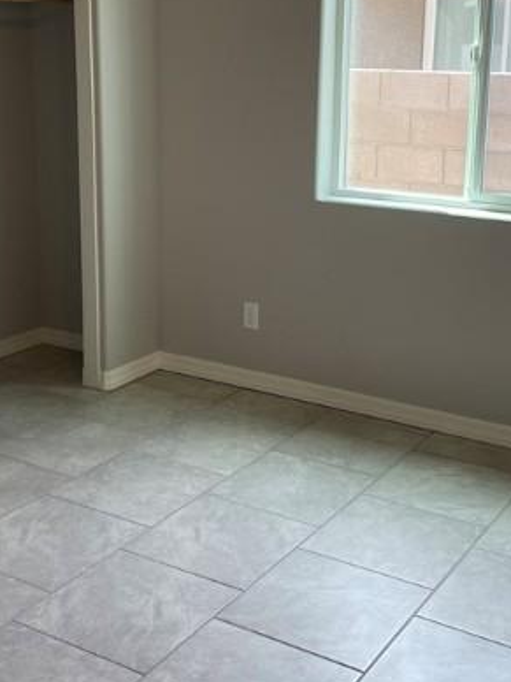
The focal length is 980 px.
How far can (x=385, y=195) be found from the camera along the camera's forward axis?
3.97 metres

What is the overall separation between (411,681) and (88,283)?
2372mm

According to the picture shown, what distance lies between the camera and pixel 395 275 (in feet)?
12.9

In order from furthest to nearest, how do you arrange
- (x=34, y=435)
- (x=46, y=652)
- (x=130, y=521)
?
(x=34, y=435) > (x=130, y=521) > (x=46, y=652)

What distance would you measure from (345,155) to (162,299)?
1129mm

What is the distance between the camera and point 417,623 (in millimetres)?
2740

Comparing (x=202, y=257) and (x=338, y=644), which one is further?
(x=202, y=257)

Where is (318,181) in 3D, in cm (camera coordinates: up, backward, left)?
(66, -403, -26)

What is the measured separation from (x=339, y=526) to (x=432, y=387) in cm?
97

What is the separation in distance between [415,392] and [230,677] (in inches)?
71.0

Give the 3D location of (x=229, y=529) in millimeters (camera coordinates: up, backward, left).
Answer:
(-601, -3193, 84)

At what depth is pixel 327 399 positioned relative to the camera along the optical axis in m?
4.25

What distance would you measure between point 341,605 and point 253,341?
1766 millimetres

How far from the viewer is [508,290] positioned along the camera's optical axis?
370cm

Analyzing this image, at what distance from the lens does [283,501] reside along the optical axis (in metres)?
3.38

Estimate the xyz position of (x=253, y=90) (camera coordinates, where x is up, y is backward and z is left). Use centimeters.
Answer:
(106, -407, 1)

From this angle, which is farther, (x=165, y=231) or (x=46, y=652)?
(x=165, y=231)

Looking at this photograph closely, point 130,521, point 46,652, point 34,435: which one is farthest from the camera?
point 34,435

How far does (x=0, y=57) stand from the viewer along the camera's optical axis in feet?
14.8

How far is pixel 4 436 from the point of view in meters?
3.87

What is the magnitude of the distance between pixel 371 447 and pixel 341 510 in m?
0.54

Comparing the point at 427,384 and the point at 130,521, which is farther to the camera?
the point at 427,384

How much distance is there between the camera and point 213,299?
445 cm
